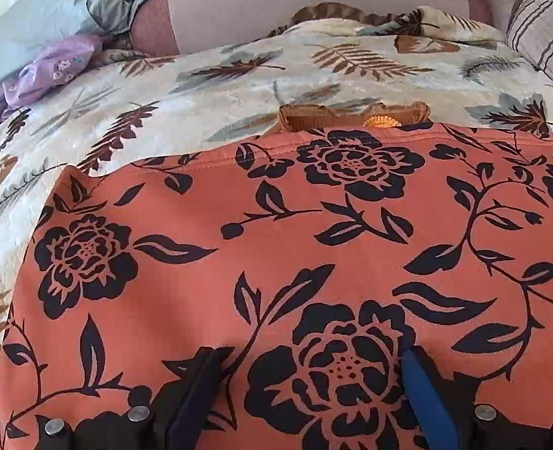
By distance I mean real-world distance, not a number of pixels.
- the point at <473, 75>–the point at <520, 188> distance: 29.2 centimeters
- the point at <335, 41>–the point at <148, 394> distance: 51.3 centimeters
- the point at <307, 150>–the point at <266, 441> distance: 16.7 centimeters
- the point at <266, 441> distance from lens: 8.5 centimeters
- the point at <520, 188> camera distance: 15.3 centimeters
- the point at <335, 41> camera range: 43.3 centimeters
- sensor-to-point at <473, 75> distance: 33.8 centimeters
- the point at <148, 394> vs the point at <371, 84> nearer: the point at <148, 394>
